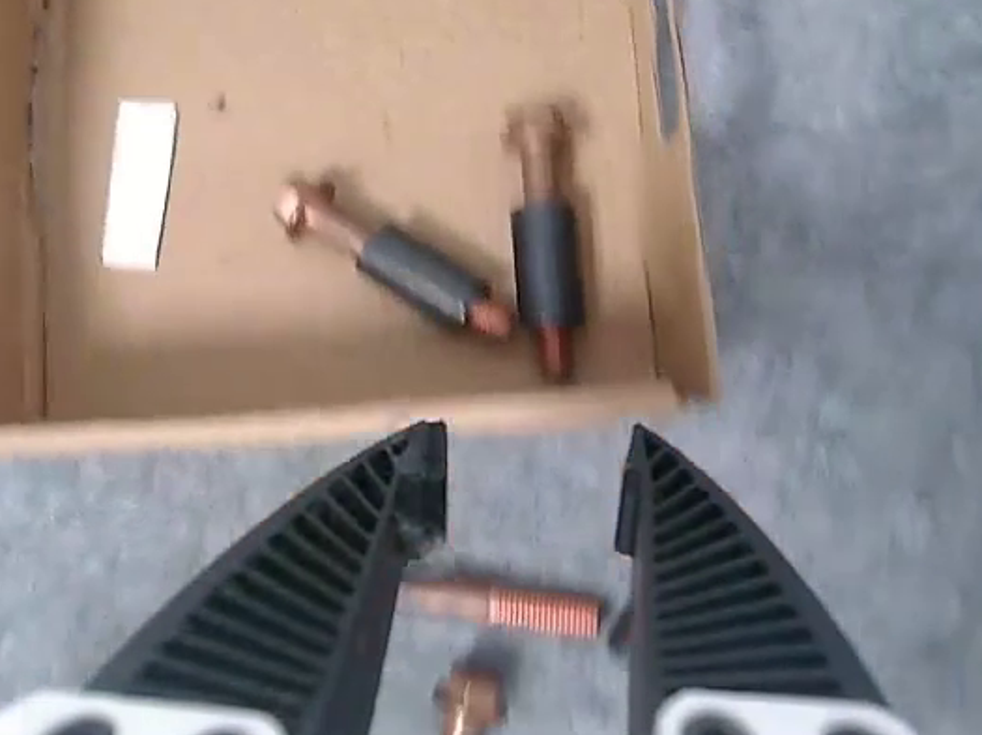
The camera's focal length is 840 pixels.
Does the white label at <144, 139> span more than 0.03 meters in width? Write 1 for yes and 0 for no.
0
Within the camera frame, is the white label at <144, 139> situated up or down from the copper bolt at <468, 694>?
up
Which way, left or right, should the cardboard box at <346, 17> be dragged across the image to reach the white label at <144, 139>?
left
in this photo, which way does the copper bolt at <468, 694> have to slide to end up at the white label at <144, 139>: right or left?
left
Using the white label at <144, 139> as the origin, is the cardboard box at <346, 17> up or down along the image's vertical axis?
up
